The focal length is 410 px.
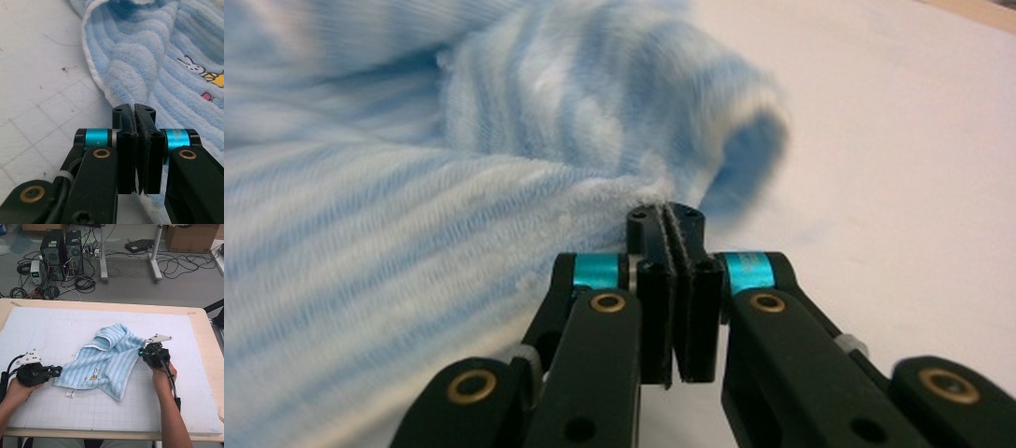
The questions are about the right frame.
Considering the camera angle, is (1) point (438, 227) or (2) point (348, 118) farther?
(2) point (348, 118)

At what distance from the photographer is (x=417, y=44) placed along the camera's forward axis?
0.163m

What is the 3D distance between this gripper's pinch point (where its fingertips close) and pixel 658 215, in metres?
0.014

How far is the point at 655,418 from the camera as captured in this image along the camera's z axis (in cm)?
10.7

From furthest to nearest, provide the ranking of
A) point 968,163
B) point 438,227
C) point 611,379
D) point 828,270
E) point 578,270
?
point 968,163, point 828,270, point 438,227, point 578,270, point 611,379

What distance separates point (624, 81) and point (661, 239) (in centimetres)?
8.1

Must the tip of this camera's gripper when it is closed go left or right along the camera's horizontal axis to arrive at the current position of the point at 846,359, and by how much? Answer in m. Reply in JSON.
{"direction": "right", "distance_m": 0.024}

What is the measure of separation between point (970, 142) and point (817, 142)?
68 millimetres

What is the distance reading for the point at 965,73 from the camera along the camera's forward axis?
192 millimetres

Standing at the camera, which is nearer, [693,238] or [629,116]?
[693,238]

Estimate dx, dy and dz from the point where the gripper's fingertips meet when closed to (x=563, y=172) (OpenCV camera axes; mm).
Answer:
(-25, -21, 3)

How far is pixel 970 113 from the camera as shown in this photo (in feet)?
0.584

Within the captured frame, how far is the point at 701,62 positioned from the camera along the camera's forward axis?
13.5 cm

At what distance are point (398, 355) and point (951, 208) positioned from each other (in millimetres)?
187

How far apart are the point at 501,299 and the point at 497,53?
0.108 meters

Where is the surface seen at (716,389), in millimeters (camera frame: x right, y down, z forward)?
(26, 45, 109)

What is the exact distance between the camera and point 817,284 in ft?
0.428

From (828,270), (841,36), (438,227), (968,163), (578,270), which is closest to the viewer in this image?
(578,270)

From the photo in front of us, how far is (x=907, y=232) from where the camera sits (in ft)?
0.470

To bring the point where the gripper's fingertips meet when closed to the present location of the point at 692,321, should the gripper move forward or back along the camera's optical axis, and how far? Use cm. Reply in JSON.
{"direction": "back", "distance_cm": 3.1}

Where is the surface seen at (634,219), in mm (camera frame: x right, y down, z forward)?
(4, -1, 99)

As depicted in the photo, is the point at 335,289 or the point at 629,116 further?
the point at 629,116

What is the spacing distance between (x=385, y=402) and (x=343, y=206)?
5.4 centimetres

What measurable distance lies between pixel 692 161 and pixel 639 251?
0.157 ft

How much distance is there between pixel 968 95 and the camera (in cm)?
18.4

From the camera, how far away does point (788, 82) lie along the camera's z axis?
180mm

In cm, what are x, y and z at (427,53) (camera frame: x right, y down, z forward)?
(-7.9, -7.0, 16.5)
